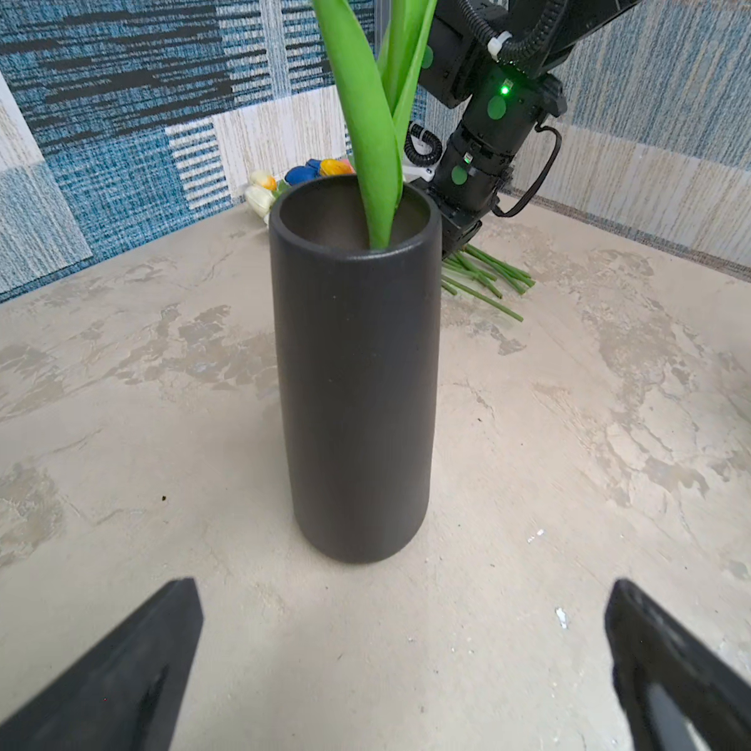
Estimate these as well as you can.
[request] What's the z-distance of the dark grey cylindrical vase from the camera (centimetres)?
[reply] The camera is separated from the dark grey cylindrical vase by 15.4 cm.
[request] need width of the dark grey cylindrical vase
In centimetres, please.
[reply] The estimated width of the dark grey cylindrical vase is 7.3 cm.
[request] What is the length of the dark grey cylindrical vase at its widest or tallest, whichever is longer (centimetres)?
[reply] Lengthwise, the dark grey cylindrical vase comes in at around 21.2 cm.
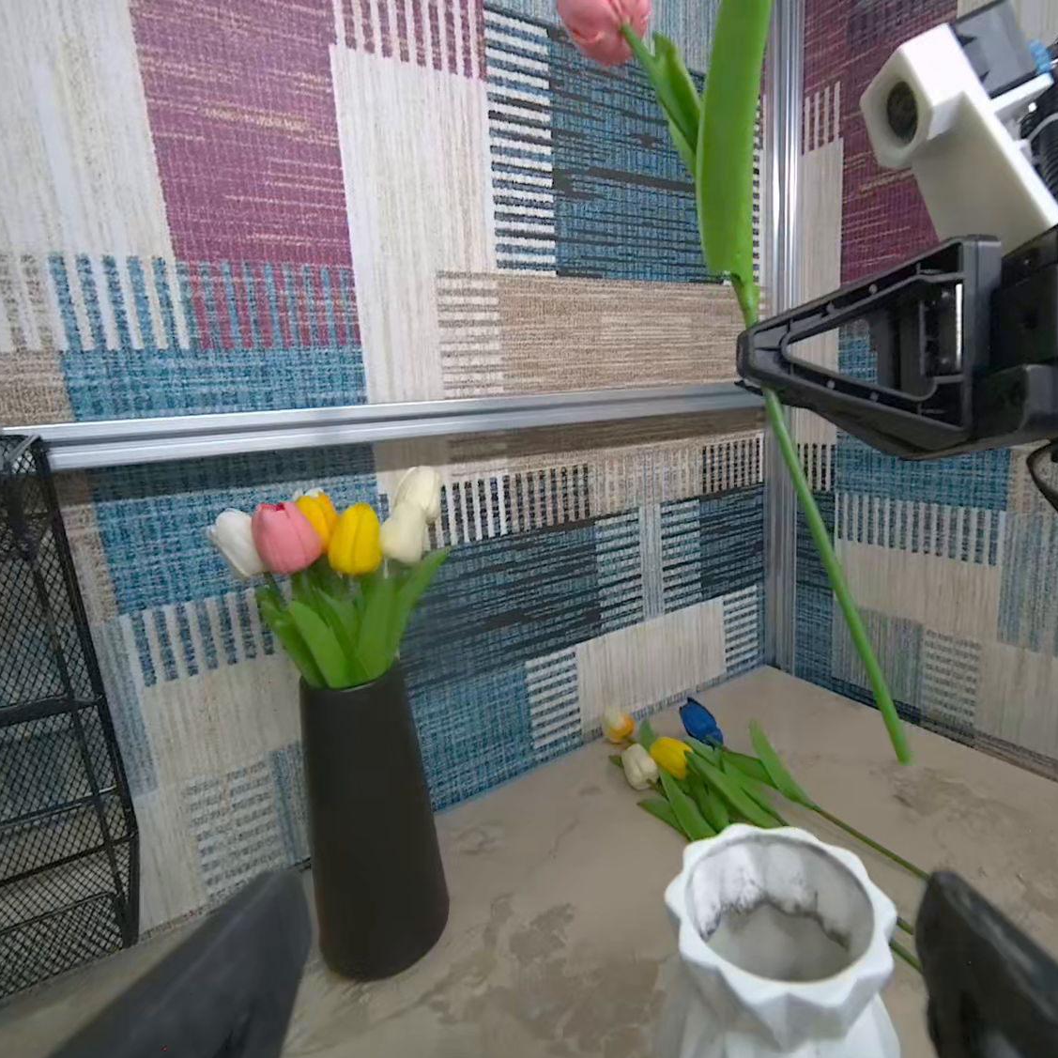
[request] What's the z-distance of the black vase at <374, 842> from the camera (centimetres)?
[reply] The camera is separated from the black vase at <374, 842> by 44.9 cm.
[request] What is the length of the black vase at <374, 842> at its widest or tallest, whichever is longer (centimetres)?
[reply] Lengthwise, the black vase at <374, 842> comes in at around 20.7 cm.
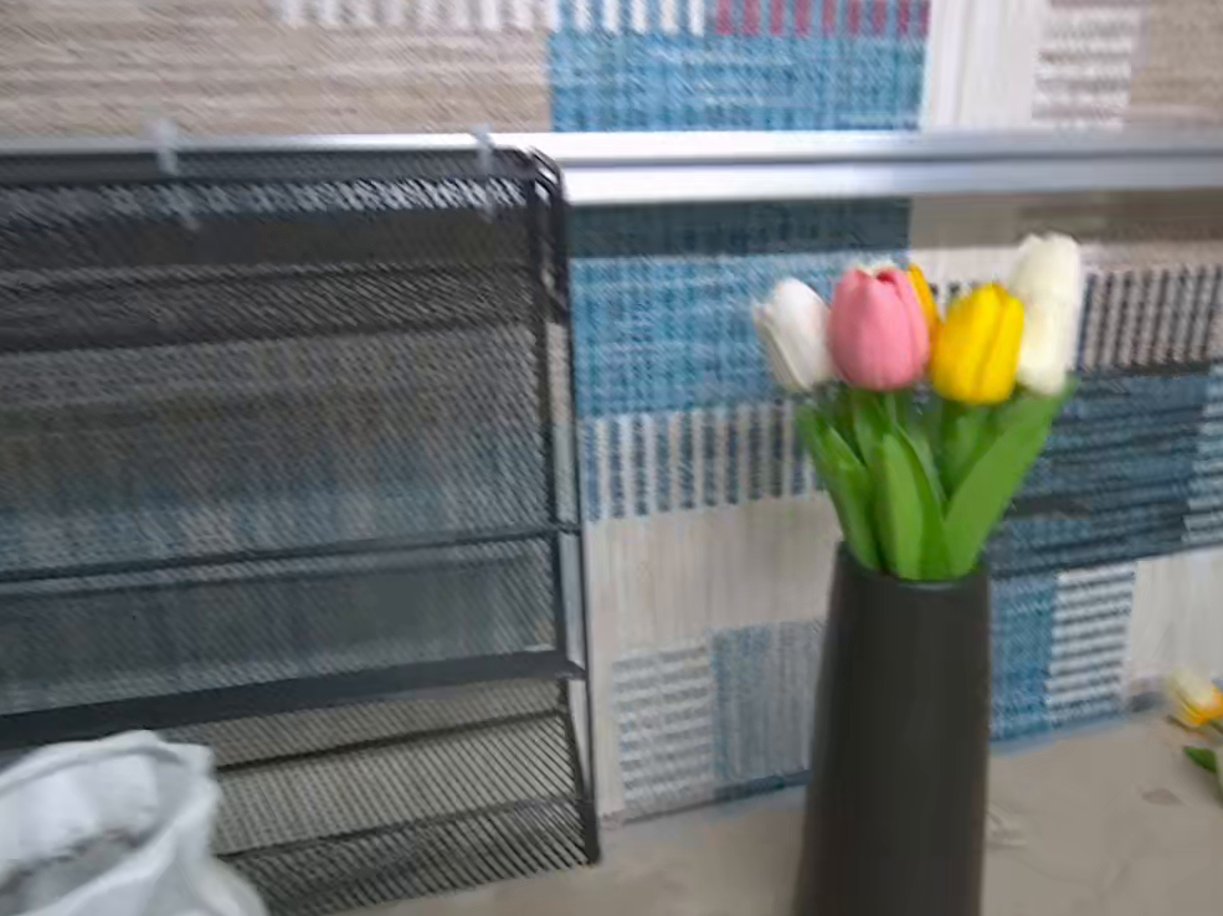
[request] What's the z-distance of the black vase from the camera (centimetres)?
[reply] The camera is separated from the black vase by 37.0 cm.
